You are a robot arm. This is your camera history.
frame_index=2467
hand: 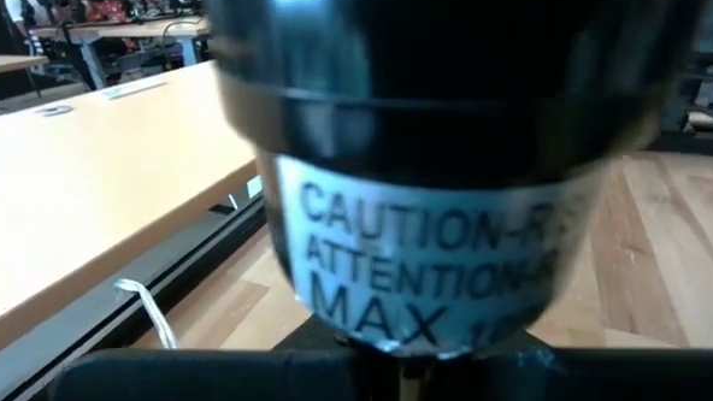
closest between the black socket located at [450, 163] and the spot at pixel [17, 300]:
the black socket located at [450, 163]
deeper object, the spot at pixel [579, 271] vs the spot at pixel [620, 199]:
the spot at pixel [620, 199]
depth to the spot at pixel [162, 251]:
13.2 in
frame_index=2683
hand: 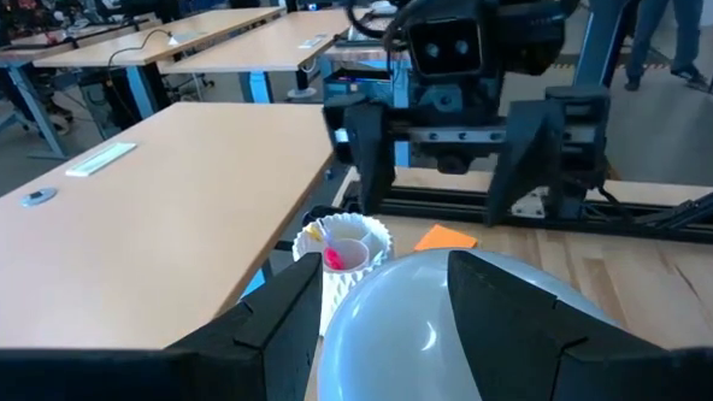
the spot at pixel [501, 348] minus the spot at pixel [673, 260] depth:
-16.5 in
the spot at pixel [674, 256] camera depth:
19.7 in
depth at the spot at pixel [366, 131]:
9.8 in
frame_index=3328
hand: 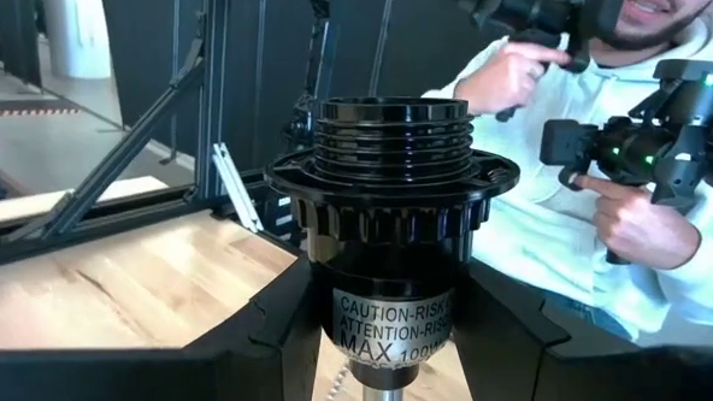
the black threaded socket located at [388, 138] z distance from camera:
3.0 in
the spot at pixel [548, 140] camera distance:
14.8 in
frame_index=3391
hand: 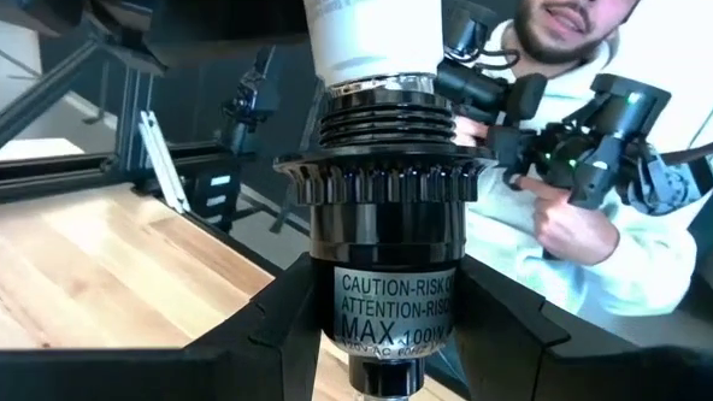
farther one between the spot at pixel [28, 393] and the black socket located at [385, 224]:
the black socket located at [385, 224]
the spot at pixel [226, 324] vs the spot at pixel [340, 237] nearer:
the spot at pixel [226, 324]
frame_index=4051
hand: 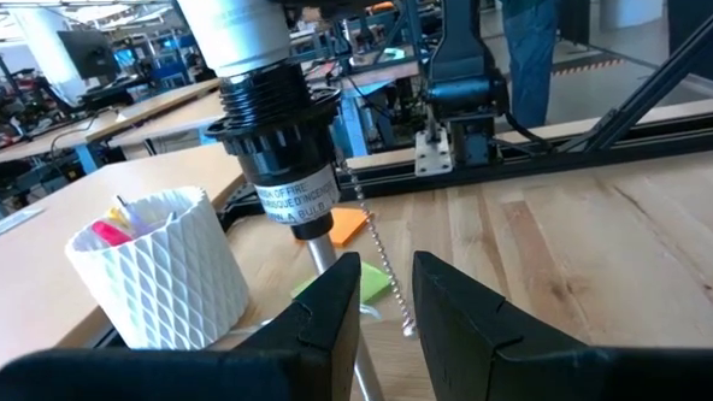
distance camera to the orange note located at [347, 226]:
18.8 in
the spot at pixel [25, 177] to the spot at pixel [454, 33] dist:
134.8 in
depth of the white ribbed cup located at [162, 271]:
12.4 in
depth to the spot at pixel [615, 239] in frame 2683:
20.9 in
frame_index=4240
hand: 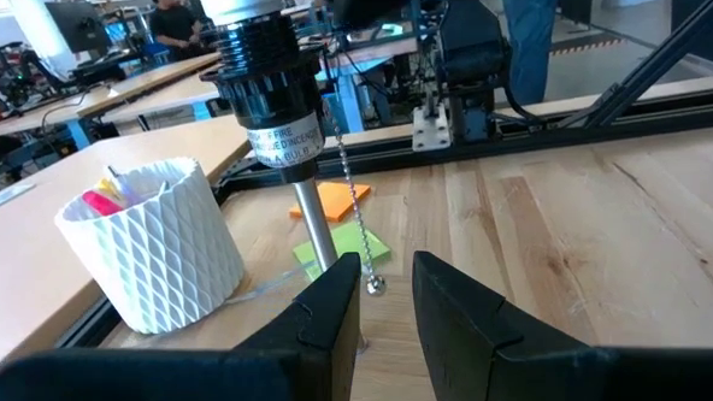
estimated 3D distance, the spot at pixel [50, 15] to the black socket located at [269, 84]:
162.3 in
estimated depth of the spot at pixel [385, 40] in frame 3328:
57.7 in
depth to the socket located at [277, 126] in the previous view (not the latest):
6.1 in
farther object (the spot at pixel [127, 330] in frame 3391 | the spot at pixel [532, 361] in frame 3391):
the spot at pixel [127, 330] in frame 3391
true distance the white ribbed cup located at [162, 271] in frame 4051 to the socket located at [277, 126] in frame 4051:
8.7 in
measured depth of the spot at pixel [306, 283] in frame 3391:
3.2 in
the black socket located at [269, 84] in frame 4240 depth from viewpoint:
6.0 in
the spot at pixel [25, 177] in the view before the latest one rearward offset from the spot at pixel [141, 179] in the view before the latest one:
69.0 in
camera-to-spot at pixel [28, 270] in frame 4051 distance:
25.0 in
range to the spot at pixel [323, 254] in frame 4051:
7.3 in
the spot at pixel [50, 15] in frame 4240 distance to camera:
123.3 in
